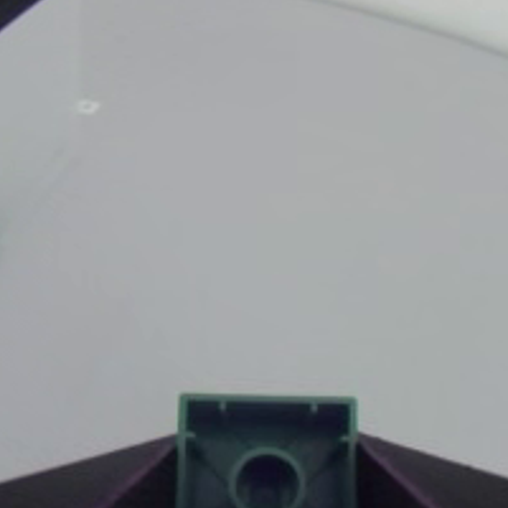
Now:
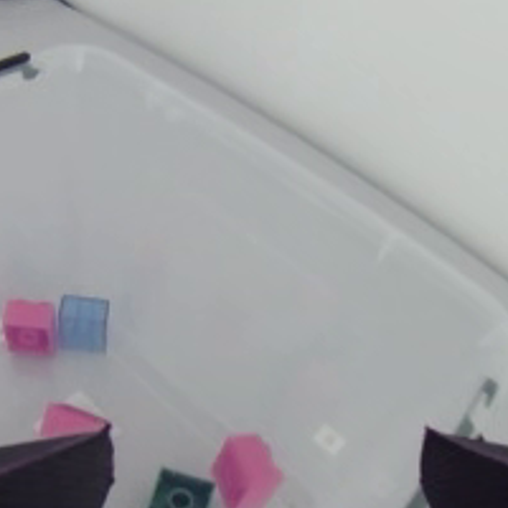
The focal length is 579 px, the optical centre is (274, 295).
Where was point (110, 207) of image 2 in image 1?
out of view
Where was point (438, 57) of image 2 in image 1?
out of view
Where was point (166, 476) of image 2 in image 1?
out of view
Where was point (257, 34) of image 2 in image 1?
out of view
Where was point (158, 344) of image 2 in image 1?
out of view
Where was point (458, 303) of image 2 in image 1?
out of view
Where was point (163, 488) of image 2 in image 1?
out of view
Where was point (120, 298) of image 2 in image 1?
out of view
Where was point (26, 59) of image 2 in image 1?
out of view
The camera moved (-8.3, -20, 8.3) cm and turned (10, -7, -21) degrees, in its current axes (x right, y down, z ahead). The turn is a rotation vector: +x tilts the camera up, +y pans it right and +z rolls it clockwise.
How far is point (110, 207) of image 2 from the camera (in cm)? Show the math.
Match in image 1: out of view, so can't triangulate
Estimated depth ≈ 33.0 cm
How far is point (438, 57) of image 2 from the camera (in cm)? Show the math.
Match in image 1: out of view, so can't triangulate
Estimated depth ≈ 47.2 cm
